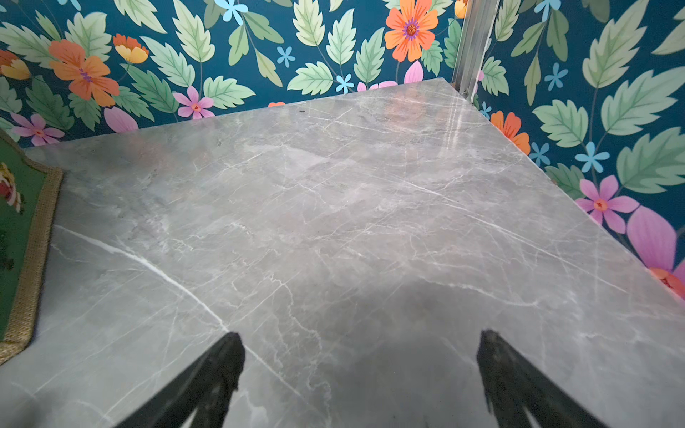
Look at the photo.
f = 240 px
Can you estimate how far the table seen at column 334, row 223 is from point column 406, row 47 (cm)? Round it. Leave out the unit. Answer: 31
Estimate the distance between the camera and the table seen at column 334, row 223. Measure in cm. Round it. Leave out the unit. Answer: 24
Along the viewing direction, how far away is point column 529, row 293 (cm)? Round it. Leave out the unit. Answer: 18
